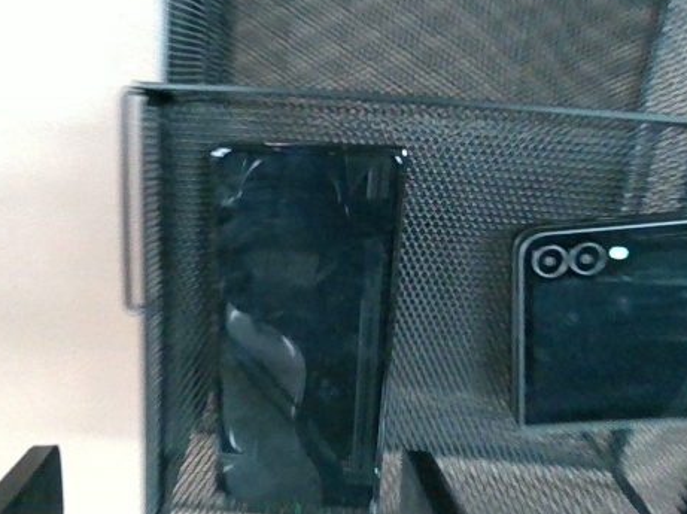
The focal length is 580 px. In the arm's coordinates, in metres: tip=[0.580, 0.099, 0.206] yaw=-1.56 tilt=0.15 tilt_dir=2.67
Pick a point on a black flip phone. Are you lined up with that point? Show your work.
Black flip phone: at (614, 297)
Going straight down, the gripper lands at: (259, 354)
Error right in the image: about 0.135 m
Error up in the image: about 0.029 m
Image right, in the arm's axes = (cos(yaw), sin(yaw)) = (cos(-1.56), sin(-1.56)) = (0.011, -1.000)
Image up, in the arm's axes = (-sin(yaw), cos(yaw)) = (1.000, 0.011)
Move = error right * image right + error up * image up = 0.135 * (0.011, -1.000) + 0.029 * (1.000, 0.011) = (0.030, -0.135) m
Target = tip + move = (0.580, 0.099) + (0.030, -0.135) = (0.610, -0.036) m
Distance to move = sqrt(0.030^2 + (-0.135)^2) = 0.138 m
Lined up (within 0.02 m)? 0.138 >= 0.02, so no
